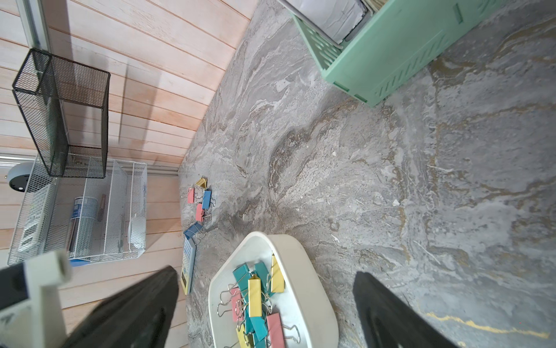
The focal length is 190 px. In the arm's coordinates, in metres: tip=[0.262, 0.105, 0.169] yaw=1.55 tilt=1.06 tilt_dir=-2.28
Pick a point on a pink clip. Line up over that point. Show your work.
Pink clip: at (273, 319)
Spot straight below the gripper: (401, 241)
Error right in the image ≈ -0.177 m
Error up in the image ≈ -0.138 m
Image right, in the arm's axes = (cos(yaw), sin(yaw)) = (cos(1.55), sin(1.55)) = (0.021, 1.000)
Image up, in the arm's axes = (-sin(yaw), cos(yaw)) = (-1.000, 0.021)
Move = error right × image right + error up × image up = -0.177 × (0.021, 1.000) + (-0.138) × (-1.000, 0.021) = (0.134, -0.180) m
Target = tip + move = (0.262, 0.105) + (0.134, -0.180) = (0.396, -0.075) m
Length of the move = √(0.134² + (-0.180)²) = 0.224 m
Lined up before the move (within 0.02 m)? 0.224 ≥ 0.02, so no
